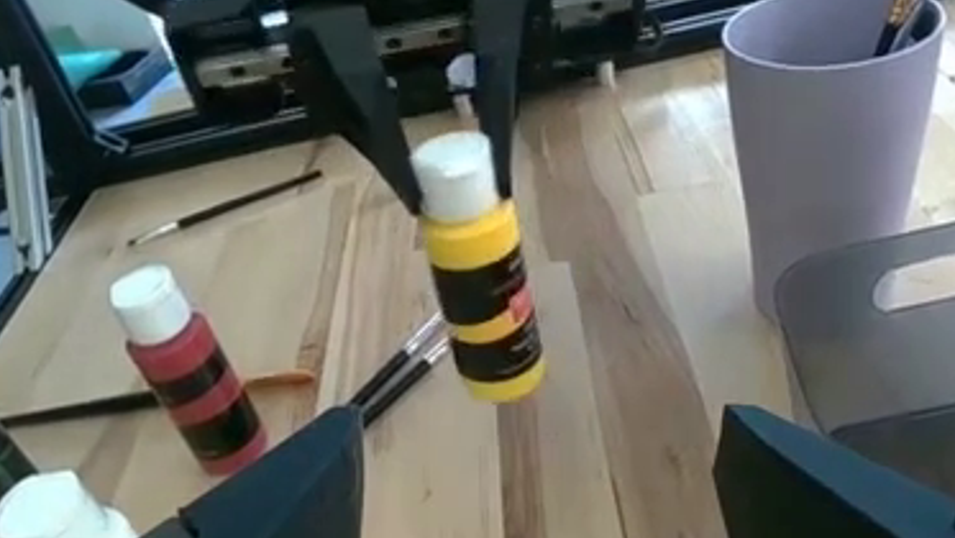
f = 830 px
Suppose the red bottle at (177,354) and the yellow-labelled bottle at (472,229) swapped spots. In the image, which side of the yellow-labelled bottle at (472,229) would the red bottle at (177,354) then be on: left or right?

Right

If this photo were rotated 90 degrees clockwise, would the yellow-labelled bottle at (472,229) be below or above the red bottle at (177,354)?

Below

